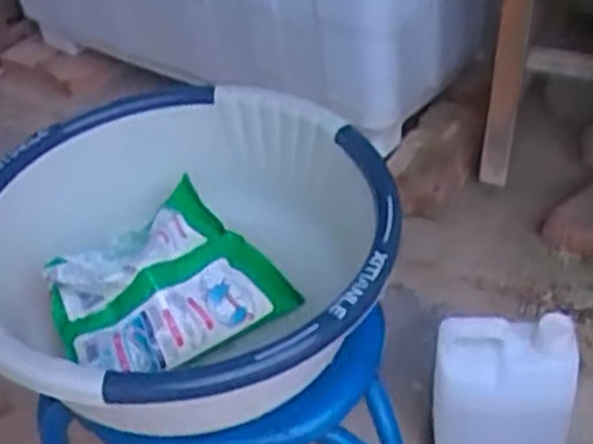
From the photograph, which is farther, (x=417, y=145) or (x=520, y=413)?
(x=417, y=145)

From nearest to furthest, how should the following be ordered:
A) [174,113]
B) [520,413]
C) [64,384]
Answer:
[64,384], [174,113], [520,413]

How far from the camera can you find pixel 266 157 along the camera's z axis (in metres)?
0.835

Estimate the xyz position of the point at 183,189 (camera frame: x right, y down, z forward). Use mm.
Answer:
(-106, -31, 848)

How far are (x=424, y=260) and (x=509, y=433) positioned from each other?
379 millimetres

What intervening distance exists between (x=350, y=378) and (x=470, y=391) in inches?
13.75

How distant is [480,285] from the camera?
1321 mm

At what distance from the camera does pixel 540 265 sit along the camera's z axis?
1.316 metres

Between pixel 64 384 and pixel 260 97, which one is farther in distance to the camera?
pixel 260 97

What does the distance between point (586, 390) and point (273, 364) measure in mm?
705

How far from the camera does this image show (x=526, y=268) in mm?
1324

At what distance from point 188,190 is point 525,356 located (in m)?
0.415

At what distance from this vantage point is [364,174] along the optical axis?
758 mm

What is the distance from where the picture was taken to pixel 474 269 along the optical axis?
132.6 centimetres

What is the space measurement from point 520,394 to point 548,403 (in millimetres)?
30

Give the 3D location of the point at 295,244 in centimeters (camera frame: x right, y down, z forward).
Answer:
(-0.1, 2.1, 83.5)

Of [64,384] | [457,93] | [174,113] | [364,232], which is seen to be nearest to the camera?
[64,384]

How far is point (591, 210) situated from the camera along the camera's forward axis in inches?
48.96

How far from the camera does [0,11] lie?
6.347 ft

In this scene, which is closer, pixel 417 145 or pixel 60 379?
pixel 60 379

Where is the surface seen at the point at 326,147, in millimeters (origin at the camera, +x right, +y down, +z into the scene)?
(26, -64, 781)

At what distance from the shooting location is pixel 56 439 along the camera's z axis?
820mm

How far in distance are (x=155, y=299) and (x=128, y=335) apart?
3.5cm
